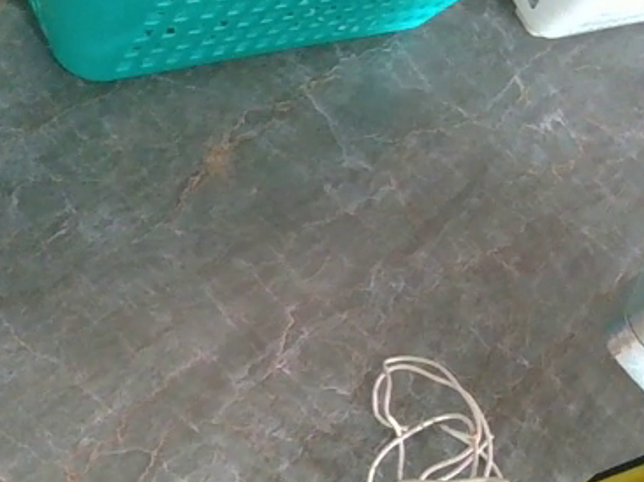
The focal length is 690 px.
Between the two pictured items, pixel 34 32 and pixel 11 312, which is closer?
pixel 11 312

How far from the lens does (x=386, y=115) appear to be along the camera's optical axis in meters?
0.34

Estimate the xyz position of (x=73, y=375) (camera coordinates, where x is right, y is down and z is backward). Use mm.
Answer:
(-85, 46, -238)

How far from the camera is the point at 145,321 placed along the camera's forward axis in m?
0.26

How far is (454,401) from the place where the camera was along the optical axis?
0.966ft

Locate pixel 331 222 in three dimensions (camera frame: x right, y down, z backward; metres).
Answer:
(0.005, -0.008, -0.307)

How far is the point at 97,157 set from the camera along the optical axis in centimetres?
27.5

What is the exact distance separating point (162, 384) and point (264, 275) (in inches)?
2.40

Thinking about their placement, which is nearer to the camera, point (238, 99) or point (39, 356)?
point (39, 356)

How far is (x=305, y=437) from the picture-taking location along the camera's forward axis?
262mm

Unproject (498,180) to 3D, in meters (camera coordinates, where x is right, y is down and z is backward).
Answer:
(0.093, -0.031, -0.360)

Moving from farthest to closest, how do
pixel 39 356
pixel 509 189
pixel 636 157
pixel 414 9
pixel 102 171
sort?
pixel 636 157 > pixel 509 189 > pixel 414 9 > pixel 102 171 > pixel 39 356

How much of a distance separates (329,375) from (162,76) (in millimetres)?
145

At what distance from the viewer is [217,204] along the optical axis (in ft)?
0.94

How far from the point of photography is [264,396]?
26.2cm

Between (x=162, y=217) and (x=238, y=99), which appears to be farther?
(x=238, y=99)

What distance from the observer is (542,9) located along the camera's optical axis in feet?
1.30

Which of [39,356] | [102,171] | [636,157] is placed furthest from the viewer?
[636,157]

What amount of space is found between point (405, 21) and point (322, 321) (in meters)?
0.16

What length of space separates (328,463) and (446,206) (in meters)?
0.14

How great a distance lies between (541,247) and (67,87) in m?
0.23

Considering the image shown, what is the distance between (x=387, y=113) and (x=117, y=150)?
135 millimetres

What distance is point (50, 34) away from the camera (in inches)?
10.39
